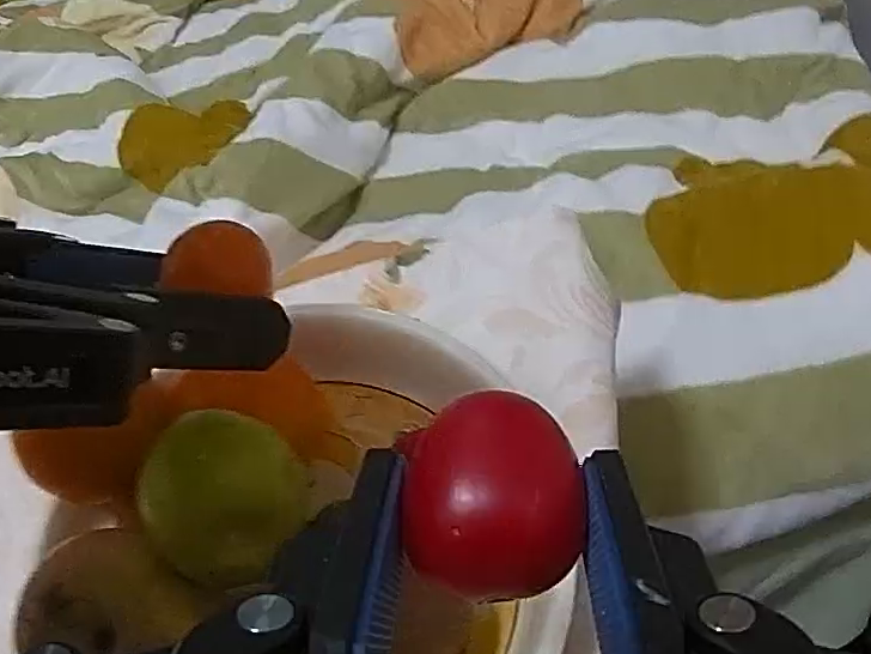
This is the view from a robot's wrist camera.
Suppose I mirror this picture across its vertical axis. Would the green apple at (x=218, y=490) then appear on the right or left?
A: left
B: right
B: right

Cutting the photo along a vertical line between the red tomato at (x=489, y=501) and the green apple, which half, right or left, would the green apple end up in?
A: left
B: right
A: left

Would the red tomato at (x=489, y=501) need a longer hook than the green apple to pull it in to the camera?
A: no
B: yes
A: no

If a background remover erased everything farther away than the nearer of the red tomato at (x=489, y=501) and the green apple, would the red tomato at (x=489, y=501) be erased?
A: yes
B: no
B: no

